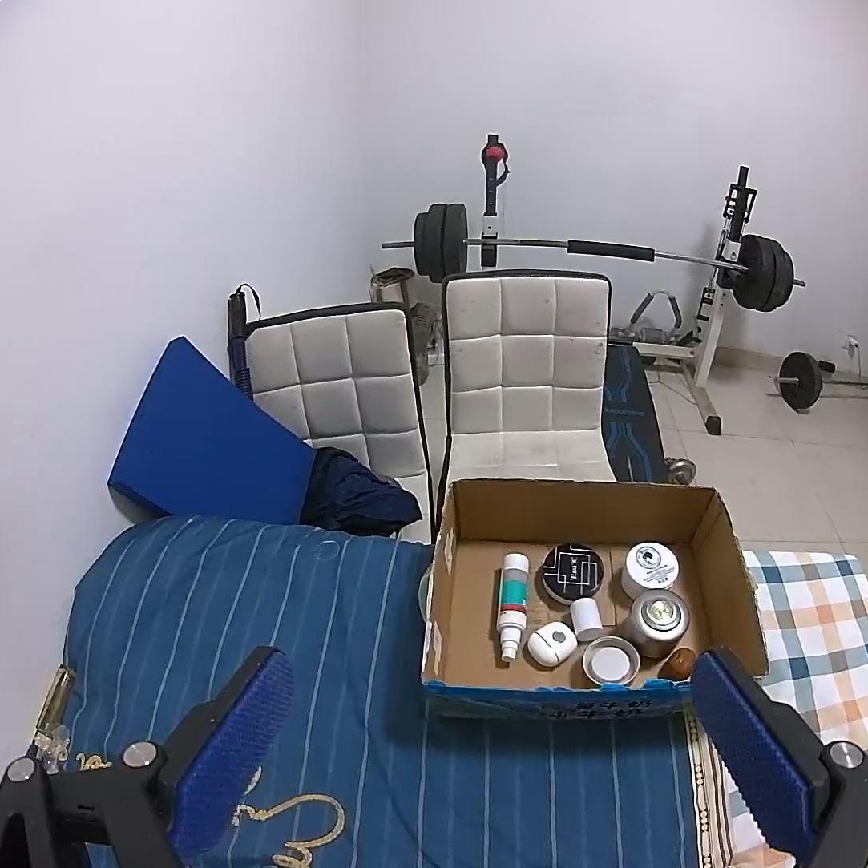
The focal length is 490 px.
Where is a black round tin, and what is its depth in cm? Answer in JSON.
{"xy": [573, 572], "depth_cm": 58.6}
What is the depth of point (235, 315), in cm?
89.5
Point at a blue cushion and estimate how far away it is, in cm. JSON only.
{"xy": [207, 444], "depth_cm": 76.8}
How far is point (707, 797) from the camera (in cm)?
42.2
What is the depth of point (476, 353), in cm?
114.1
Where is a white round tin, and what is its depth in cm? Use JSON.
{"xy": [649, 568], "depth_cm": 57.0}
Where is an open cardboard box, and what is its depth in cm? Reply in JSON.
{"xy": [728, 548], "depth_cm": 53.1}
